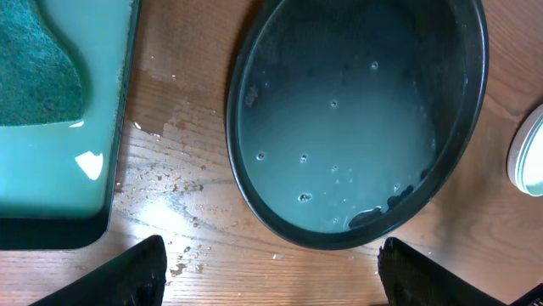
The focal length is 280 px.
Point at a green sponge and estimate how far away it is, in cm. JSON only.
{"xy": [38, 69], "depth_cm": 18.9}
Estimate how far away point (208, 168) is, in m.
0.280
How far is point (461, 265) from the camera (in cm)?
56.0
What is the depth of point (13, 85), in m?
0.184
